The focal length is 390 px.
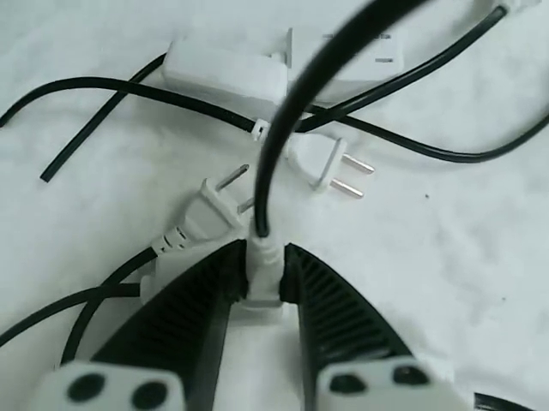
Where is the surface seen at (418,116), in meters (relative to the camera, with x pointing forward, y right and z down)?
(0.171, 0.065, -0.037)

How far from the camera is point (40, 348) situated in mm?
156

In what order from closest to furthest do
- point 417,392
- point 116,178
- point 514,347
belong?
1. point 417,392
2. point 514,347
3. point 116,178

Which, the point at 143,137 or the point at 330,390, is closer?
the point at 330,390

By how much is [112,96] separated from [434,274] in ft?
0.531

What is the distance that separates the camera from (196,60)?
0.530ft

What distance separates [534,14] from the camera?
0.181 meters

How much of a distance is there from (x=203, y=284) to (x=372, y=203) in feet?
0.276

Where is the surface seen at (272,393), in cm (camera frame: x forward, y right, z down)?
(14.7, 0.1, 7.3)

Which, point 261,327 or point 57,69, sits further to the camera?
point 57,69

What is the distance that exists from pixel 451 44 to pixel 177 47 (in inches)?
4.85

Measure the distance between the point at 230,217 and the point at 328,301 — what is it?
0.071m

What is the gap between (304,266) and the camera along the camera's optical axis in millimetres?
122

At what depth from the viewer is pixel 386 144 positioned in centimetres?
16.9

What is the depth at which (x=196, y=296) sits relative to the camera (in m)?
0.105

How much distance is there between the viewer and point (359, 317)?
0.097 meters

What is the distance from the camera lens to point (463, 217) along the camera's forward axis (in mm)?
159

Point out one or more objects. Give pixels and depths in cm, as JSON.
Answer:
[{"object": "table", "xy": [446, 257], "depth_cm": 15.6}, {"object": "white plug", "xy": [263, 284], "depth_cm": 12.5}, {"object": "long white plastic outlet block", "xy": [227, 68], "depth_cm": 16.0}]
